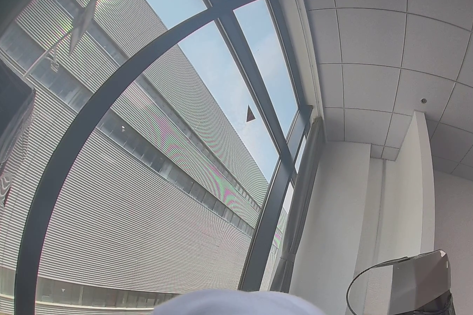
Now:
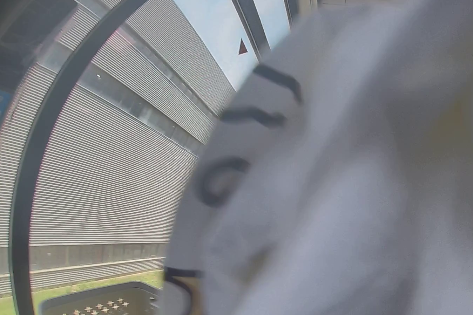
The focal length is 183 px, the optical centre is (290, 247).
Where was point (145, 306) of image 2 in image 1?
out of view
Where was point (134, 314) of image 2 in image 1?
out of view
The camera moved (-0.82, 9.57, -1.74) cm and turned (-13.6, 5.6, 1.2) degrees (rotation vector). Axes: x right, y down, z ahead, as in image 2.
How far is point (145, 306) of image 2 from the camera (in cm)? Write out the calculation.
In image 1: out of view, so can't triangulate
Depth ~ 36.0 cm
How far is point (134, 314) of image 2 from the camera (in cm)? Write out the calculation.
In image 1: out of view, so can't triangulate
Depth ~ 34.2 cm
